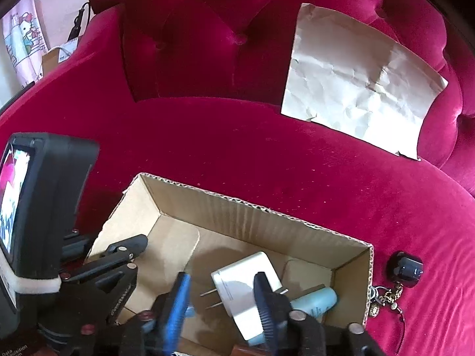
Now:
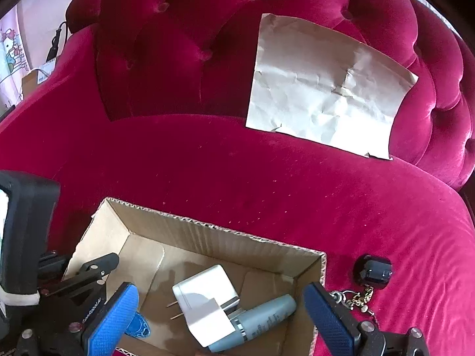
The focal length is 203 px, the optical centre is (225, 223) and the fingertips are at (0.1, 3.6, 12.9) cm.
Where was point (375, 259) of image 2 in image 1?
[408, 257]
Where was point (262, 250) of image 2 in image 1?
[312, 237]
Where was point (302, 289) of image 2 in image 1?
[347, 282]
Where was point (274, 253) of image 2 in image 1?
[324, 242]
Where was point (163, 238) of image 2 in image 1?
[200, 220]
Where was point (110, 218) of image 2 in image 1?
[142, 195]
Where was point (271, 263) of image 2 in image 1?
[315, 253]
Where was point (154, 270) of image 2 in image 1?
[188, 254]
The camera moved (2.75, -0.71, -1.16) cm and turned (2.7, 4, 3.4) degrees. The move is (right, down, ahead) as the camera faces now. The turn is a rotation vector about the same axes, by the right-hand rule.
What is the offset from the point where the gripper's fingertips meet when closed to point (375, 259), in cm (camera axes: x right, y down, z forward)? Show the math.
Same point in image 1: (408, 257)
Lens distortion: too large to triangulate
Depth ~ 17.1 cm
Right of the camera ~ 16.1 cm
Down from the camera ~ 3.9 cm
Offset = (right, down, depth) - fingertips = (16.1, 3.9, 17.1) - (0.1, 3.6, 12.9) = (16.0, 0.3, 4.2) cm
Between the fingers? no
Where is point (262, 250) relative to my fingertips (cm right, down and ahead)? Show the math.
Same point in image 1: (312, 237)
Lens distortion: too large to triangulate
Depth ~ 16.2 cm
Right of the camera = (x - centre x) * depth / focal length = (262 - 225) * 16.2 / 203 = 3.0 cm
Down from the camera = (y - centre y) * depth / focal length = (250 - 223) * 16.2 / 203 = 2.2 cm
Offset = (right, down, depth) - fingertips = (3.0, 2.2, 16.2) - (0.1, 3.6, 12.9) = (2.9, -1.4, 3.3) cm
Between the fingers? no
